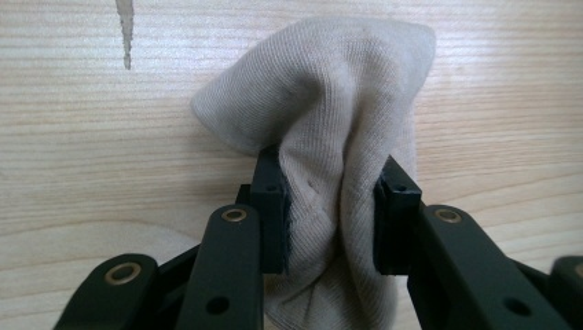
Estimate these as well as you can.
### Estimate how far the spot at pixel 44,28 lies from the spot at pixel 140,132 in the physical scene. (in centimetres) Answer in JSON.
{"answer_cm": 4.4}

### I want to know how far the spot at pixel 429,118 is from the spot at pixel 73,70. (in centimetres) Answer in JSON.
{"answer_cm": 13.1}

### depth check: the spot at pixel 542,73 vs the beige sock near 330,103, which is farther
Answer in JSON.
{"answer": "spot at pixel 542,73"}

